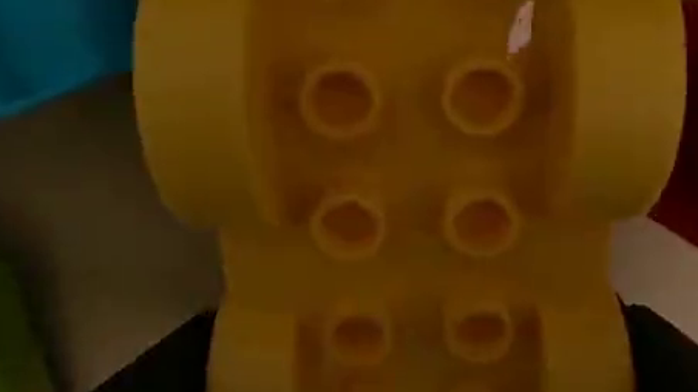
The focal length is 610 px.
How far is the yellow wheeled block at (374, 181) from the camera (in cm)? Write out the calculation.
Actual size ≈ 5.6 cm
Opposite edges: (156, 181), (664, 181)
Size in pixels = 664 − 156 = 508 px
Distance = focal length × actual size ÷ size in pixels = 610 × 5.6 ÷ 508 = 6.7 cm
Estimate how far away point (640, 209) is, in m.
0.069
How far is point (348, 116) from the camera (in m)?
0.070
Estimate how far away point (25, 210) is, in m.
0.099
